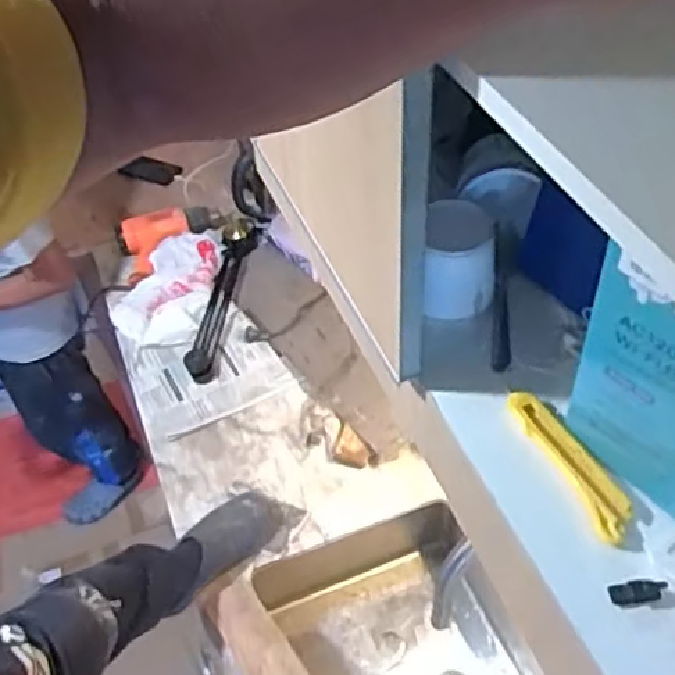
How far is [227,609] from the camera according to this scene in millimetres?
1288

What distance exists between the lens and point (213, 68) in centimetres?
25.3

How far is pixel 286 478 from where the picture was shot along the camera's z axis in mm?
1478

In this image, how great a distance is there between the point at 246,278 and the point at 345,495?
21.94 inches

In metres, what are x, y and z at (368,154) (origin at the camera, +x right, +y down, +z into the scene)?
(0.054, -0.314, 1.391)

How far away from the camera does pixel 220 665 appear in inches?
49.36

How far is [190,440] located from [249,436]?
0.110m

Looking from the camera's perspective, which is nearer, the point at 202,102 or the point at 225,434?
the point at 202,102

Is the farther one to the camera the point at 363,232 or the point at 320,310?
the point at 320,310

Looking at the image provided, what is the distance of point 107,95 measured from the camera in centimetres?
26.7

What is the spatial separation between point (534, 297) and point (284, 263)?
1.025 meters

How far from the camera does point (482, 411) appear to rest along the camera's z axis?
689mm

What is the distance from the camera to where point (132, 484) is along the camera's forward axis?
2.423 meters

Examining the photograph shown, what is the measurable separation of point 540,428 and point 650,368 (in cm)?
14.2

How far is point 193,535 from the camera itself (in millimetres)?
1332

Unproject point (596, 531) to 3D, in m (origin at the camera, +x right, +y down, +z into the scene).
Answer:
(0.192, 0.144, 0.607)

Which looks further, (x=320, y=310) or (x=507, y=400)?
(x=320, y=310)

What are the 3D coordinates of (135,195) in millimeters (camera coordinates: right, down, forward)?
(-519, -366, 2068)

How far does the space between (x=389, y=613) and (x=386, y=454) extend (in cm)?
38.5

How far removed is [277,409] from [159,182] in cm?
79.3

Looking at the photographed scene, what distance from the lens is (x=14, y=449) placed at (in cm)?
253.7

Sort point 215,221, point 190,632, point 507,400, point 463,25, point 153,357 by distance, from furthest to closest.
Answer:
point 190,632, point 215,221, point 153,357, point 507,400, point 463,25

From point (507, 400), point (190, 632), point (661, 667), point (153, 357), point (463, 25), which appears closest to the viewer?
point (463, 25)
